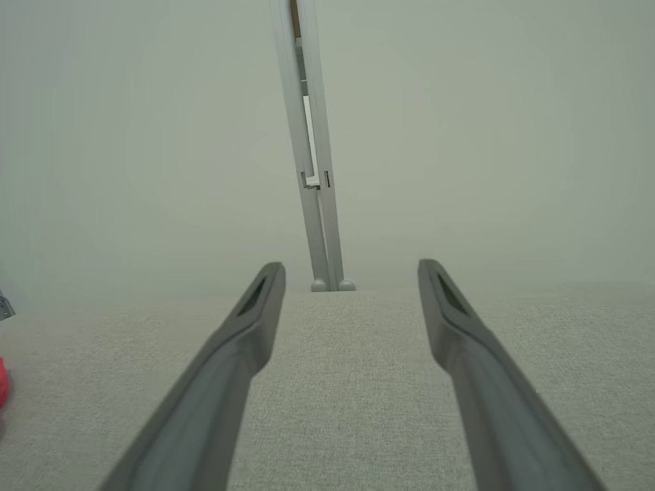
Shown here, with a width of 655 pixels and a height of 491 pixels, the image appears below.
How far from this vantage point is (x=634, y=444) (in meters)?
0.23

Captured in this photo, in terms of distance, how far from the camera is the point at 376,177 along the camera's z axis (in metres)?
0.72

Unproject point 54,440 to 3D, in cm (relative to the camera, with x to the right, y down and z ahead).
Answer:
(-24.6, 17.6, 30.1)

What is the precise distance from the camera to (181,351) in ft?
1.32

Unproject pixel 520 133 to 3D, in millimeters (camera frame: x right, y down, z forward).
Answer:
(377, -219, 642)

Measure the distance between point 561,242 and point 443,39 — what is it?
1.583 ft

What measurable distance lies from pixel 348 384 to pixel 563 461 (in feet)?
0.93

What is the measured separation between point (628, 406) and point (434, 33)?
62.9cm

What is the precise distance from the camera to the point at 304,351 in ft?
1.22

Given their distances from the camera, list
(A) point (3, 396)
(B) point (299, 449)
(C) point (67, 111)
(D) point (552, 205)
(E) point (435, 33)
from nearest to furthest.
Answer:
(B) point (299, 449) < (A) point (3, 396) < (E) point (435, 33) < (D) point (552, 205) < (C) point (67, 111)

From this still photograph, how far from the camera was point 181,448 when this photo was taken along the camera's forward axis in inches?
2.30

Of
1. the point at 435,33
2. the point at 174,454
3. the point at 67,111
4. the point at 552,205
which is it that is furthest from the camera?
the point at 67,111

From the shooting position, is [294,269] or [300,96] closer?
[300,96]

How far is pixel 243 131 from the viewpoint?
73.9cm

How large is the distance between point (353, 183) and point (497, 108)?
317 mm

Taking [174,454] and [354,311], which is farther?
[354,311]

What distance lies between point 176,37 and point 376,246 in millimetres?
611

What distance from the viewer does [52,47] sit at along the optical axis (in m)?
0.74

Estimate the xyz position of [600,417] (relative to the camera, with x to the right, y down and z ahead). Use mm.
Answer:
(219, 138, 255)

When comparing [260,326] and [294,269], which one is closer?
[260,326]

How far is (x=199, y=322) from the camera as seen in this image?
463mm

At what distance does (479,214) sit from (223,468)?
0.74 metres

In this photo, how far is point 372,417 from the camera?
11.07 inches
